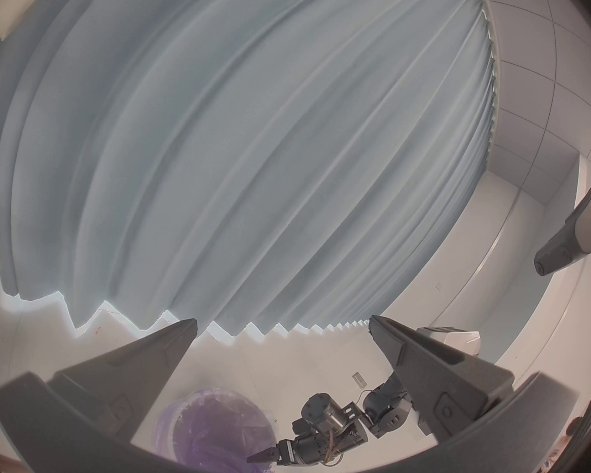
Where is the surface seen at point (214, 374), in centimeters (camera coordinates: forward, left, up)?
(51.2, 27.1, -48.5)

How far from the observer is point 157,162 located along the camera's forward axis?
310mm

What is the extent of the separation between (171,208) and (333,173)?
0.459 meters

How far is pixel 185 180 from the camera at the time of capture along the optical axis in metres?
0.329

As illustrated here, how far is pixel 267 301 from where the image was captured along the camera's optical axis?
0.641 metres

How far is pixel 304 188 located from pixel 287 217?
84mm

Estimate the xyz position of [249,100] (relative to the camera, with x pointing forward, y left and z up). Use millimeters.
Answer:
(293, 84, 260)

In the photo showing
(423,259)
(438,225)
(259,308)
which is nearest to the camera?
(259,308)

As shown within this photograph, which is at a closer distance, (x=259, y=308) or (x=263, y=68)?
(x=263, y=68)

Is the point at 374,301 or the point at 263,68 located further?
the point at 374,301

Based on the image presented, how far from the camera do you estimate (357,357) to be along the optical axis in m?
1.276

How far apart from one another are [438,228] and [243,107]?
182.3 centimetres

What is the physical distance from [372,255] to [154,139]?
100.2 centimetres

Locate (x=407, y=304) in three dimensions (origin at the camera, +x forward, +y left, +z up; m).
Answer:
(2.140, -1.471, -0.887)

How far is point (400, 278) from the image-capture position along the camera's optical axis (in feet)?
5.577

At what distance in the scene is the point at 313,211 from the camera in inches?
22.61

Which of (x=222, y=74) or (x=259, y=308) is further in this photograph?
(x=259, y=308)

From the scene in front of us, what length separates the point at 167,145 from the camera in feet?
0.992

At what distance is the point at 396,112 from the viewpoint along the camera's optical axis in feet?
1.626

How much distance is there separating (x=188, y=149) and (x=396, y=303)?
2678 millimetres

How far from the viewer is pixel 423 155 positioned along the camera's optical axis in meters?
0.653

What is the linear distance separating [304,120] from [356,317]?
1.788m

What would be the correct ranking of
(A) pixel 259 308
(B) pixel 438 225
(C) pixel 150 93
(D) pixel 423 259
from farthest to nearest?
(D) pixel 423 259, (B) pixel 438 225, (A) pixel 259 308, (C) pixel 150 93
